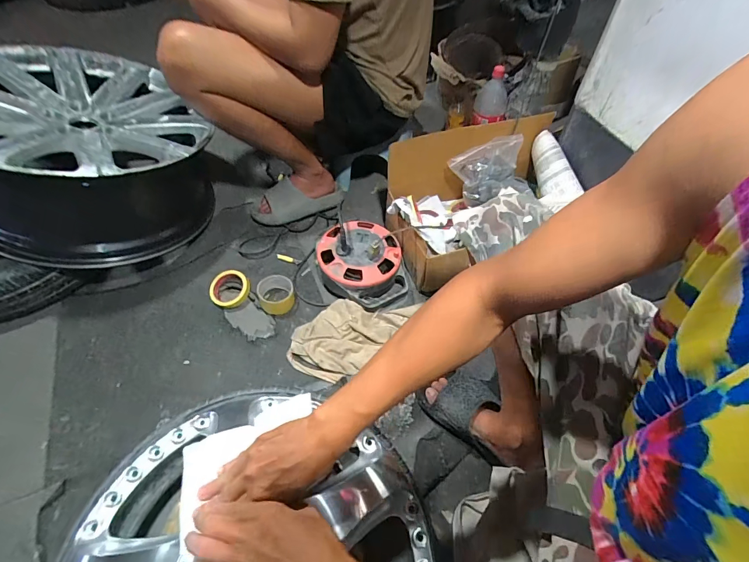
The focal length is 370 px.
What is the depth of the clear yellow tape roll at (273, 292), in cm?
88.2
